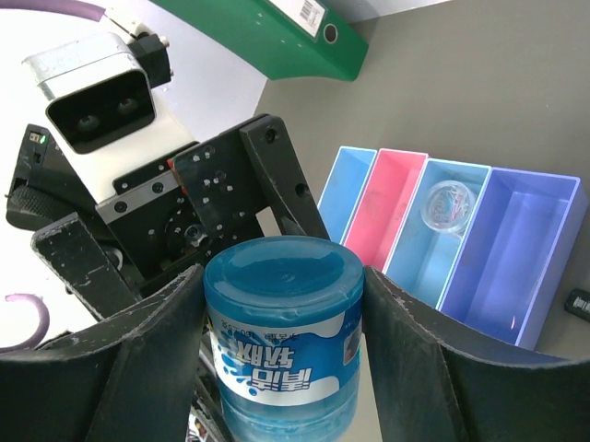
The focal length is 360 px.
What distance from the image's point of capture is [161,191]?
7.34 inches

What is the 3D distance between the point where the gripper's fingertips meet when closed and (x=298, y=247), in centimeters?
1.3

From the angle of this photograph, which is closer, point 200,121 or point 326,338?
point 326,338

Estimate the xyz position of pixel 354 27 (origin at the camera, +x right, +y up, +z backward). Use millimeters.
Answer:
(114, 377, -686)

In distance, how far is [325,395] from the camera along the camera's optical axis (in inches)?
5.22

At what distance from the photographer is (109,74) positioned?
14.3 cm

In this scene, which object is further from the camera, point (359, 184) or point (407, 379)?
point (359, 184)

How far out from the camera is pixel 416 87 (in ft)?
1.79

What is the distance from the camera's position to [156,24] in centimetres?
76.7

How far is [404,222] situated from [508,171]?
0.12m

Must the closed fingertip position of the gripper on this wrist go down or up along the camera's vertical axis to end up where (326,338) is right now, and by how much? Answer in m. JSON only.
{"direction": "down", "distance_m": 0.019}

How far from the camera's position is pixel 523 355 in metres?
0.06

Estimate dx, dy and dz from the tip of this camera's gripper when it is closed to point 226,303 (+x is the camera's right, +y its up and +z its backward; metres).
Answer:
(-0.019, -0.007, 0.027)

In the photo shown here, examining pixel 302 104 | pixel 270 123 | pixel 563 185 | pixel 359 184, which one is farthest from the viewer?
pixel 302 104

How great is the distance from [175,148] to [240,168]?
0.04 m

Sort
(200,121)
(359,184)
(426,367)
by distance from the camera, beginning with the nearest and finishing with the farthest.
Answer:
(426,367), (359,184), (200,121)

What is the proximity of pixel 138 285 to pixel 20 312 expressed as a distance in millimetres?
230

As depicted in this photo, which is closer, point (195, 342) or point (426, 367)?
point (426, 367)

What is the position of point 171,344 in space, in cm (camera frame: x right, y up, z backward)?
(-3.3, -3.3, -9.7)

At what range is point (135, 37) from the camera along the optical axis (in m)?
0.15

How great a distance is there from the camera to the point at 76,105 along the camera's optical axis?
0.15 m

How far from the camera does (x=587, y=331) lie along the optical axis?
0.33 m

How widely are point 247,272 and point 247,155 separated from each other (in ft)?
0.27

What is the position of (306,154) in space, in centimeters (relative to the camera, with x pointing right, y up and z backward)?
(2.2, 13.5, -69.8)

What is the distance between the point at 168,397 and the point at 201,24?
0.74 metres

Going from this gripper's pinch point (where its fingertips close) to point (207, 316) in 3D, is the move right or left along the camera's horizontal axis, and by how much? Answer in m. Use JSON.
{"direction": "left", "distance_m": 0.029}

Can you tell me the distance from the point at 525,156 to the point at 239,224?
1.192 feet
